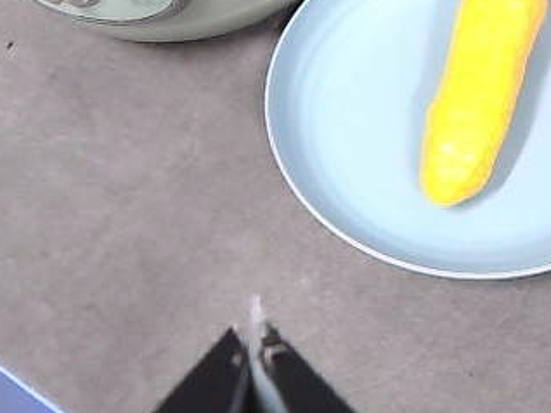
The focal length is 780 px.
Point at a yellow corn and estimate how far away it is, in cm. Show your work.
Pixel: (503, 9)
Opposite edges: (445, 71), (517, 91)
Size in the image = sqrt((517 - 445)**2 + (91 - 71)**2) = 75 px
True size ~ 3.3 cm
Depth = focal length * true size / size in the image = 780 * 3.3 / 75 = 34.3 cm
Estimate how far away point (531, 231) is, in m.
0.352
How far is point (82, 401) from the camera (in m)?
0.368
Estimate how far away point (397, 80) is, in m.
0.402
